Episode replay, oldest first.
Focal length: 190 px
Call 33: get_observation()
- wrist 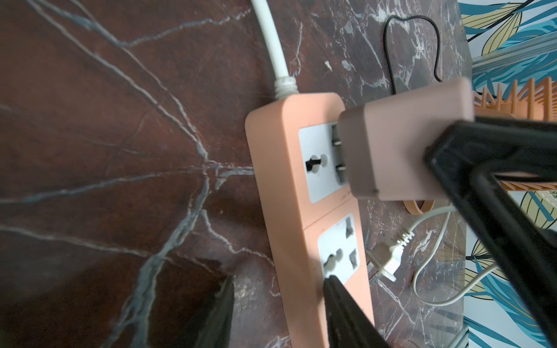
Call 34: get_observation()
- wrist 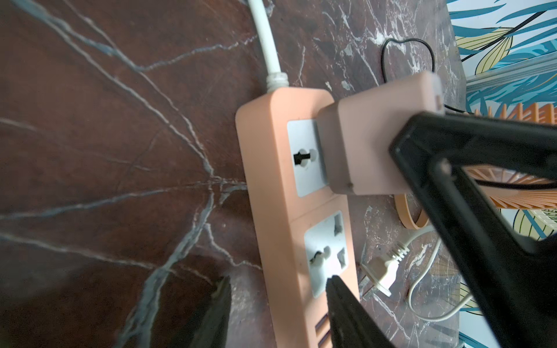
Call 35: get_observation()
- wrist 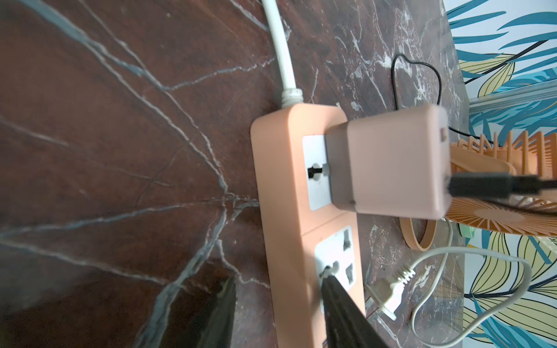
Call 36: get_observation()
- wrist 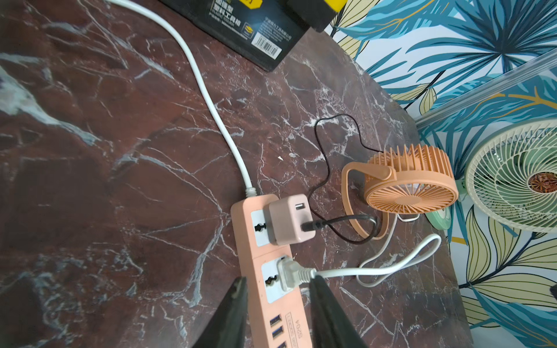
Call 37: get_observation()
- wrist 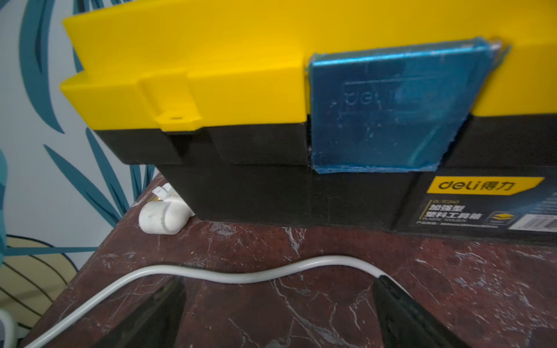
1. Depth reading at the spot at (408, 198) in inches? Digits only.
5.5
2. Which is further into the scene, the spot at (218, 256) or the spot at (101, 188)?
spot at (101, 188)
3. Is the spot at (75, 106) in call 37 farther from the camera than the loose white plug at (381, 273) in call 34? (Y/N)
N
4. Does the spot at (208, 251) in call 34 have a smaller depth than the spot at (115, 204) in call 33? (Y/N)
N
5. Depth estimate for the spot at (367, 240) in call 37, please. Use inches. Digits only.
7.2
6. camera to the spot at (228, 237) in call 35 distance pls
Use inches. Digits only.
3.9
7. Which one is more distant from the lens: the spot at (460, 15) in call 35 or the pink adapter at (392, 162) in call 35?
spot at (460, 15) in call 35
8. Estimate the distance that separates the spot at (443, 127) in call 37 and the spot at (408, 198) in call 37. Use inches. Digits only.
2.7
